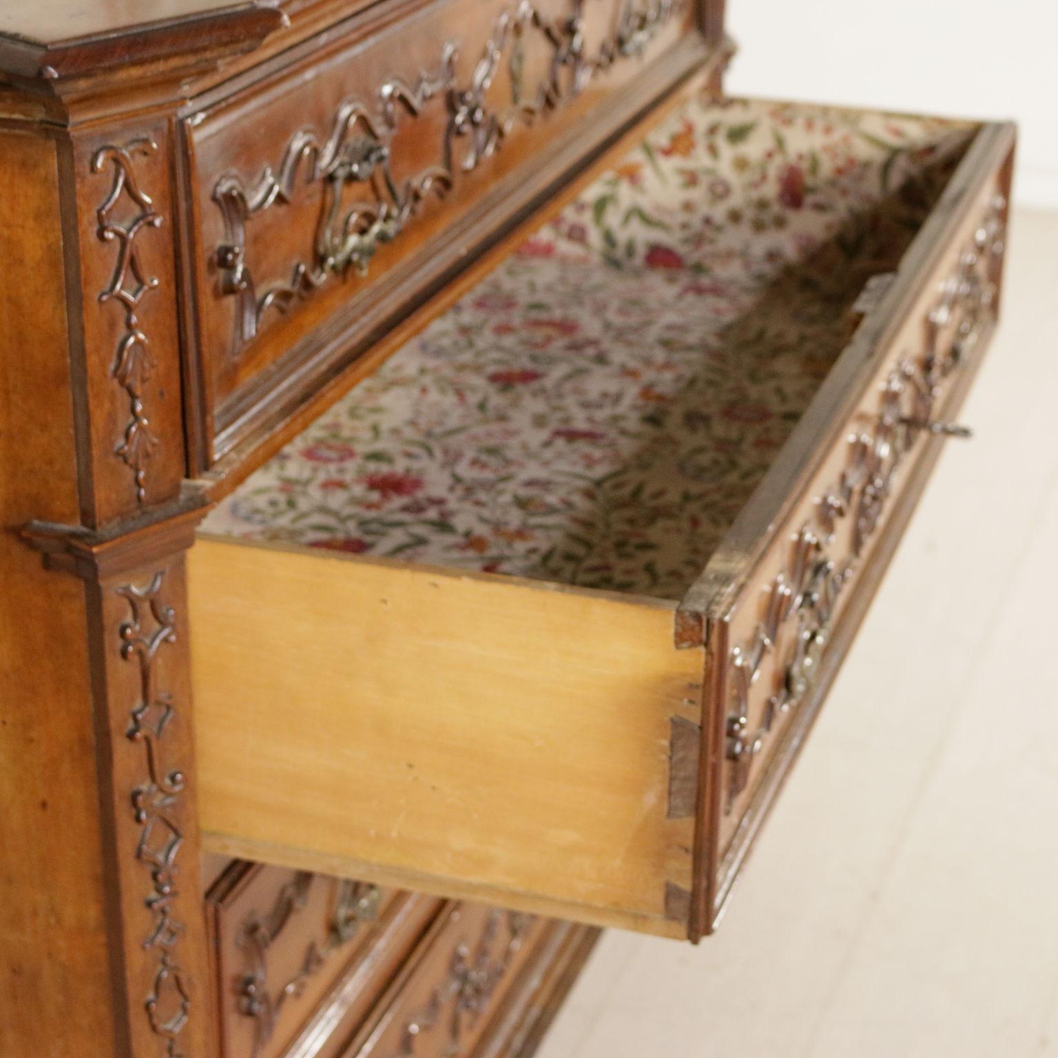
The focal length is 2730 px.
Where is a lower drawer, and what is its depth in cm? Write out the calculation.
Location: (602, 522)
Edge pixels: (297, 864), (957, 128)
Apparent size = √((957 - 297)² + (864 - 128)²) = 989 px
True size ≈ 80.9 cm
Depth = focal length · true size / apparent size = 2730 · 80.9 / 989 = 223.3 cm
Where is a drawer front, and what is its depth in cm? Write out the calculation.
Location: (842, 525)
Edge pixels: (700, 890), (1006, 165)
Apparent size = √((1006 - 700)² + (890 - 165)²) = 787 px
True size ≈ 63.0 cm
Depth = focal length · true size / apparent size = 2730 · 63.0 / 787 = 218.5 cm
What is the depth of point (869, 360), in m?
2.21
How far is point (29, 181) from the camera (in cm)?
164.7
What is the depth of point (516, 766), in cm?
188.4
